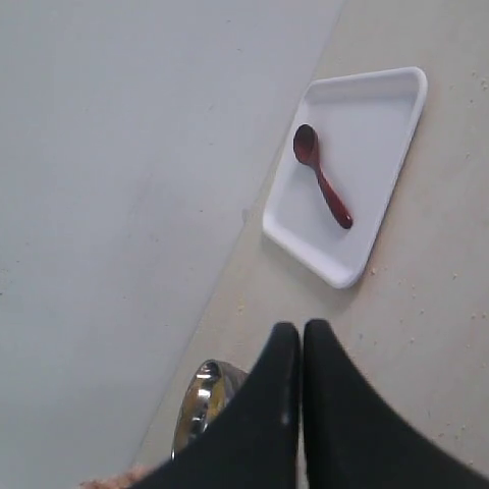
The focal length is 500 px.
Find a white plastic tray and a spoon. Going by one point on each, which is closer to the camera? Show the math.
White plastic tray: at (364, 116), depth ≈ 49.7 cm
Spoon: at (305, 142), depth ≈ 58.4 cm
Depths: 49.7 < 58.4
Closer to the camera: white plastic tray
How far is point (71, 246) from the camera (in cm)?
67.3
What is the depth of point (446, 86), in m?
0.394
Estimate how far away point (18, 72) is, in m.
0.560
